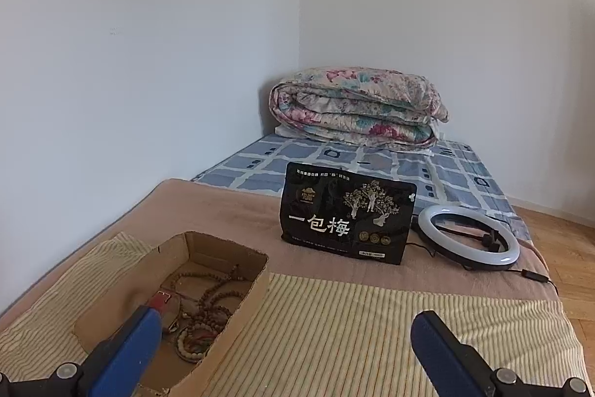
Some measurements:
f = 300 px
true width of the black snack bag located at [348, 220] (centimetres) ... 14.9
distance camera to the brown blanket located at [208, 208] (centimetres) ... 69.2
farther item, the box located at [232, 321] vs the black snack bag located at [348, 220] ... black snack bag
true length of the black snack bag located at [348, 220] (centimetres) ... 23.7
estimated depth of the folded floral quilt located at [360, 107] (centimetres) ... 114.5
